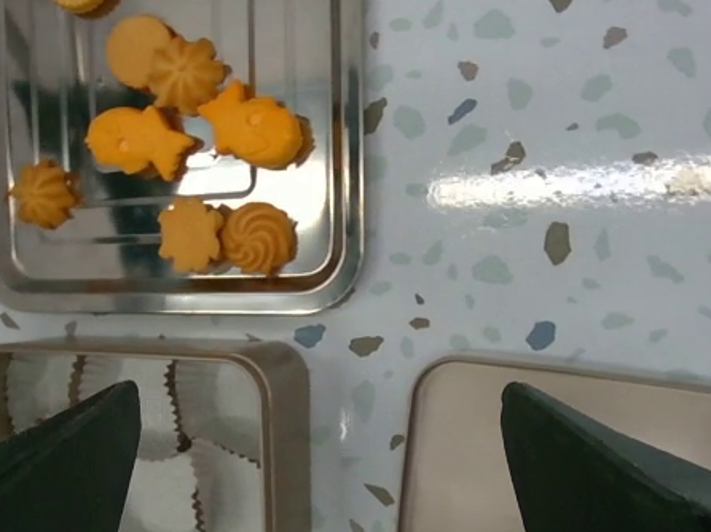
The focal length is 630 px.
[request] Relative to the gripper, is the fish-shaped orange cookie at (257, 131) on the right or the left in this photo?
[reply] Left.
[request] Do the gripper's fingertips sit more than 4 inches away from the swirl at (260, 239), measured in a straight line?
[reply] Yes.
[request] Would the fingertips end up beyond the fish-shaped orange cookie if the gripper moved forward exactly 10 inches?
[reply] Yes.
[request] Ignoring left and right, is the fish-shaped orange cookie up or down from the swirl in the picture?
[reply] Up.
